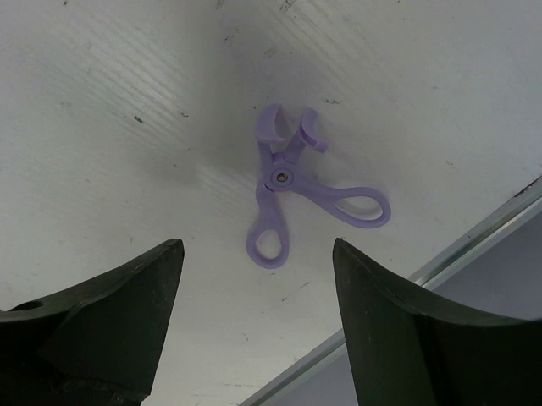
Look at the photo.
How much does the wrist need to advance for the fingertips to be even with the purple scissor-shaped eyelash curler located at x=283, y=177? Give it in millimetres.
That'd be 33 millimetres.
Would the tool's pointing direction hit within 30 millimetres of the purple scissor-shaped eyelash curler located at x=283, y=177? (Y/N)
Y.
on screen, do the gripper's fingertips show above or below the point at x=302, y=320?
The gripper's fingertips appear above the point at x=302, y=320 in the image.
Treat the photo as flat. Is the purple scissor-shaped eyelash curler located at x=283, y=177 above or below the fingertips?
The purple scissor-shaped eyelash curler located at x=283, y=177 appears above the fingertips in the photo.
